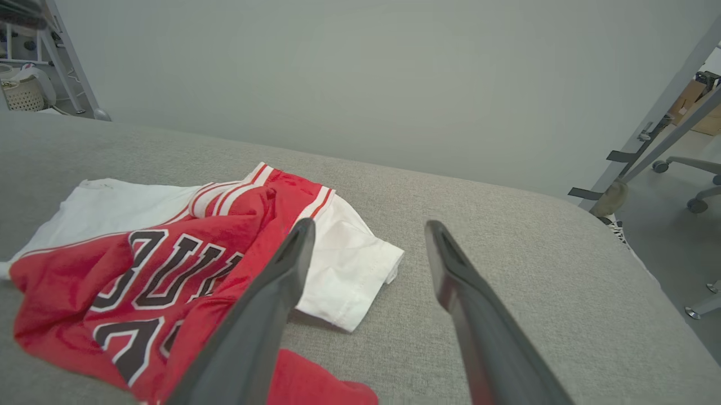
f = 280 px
What's the distance to point (595,86) from the camera position? Give it in cm. Use a full sentence.

Judging by eye, point (595,86) is 43.8 cm from the camera.

quick check: point (357,114) or point (514,246) closer to cam? Use a full sentence.

Comparing point (357,114) with point (514,246), the nearer to the camera is point (514,246).

Compute the depth of point (498,64) in camera coordinates. Give it in cm. Use a full sentence.

The z-distance from the camera to point (498,64) is 44.2 cm.

How far into the scene is point (640,79), counting from the camera? Give it in cm. Use a full sentence.

The depth of point (640,79) is 42.0 cm.

Point (656,65) is how far from the camera? Give it in cm. Use a full sentence.

Point (656,65) appears at a camera distance of 40.6 cm.

